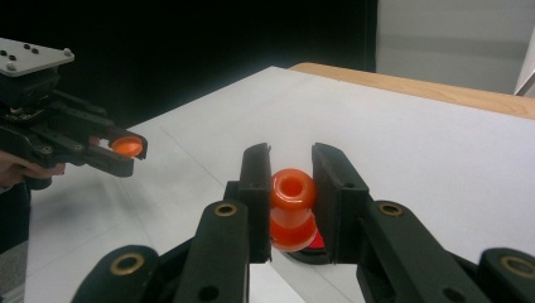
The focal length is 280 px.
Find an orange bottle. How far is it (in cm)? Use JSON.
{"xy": [292, 222], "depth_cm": 9.5}
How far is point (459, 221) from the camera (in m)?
0.22
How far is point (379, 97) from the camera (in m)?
0.41
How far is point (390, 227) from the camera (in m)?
0.06
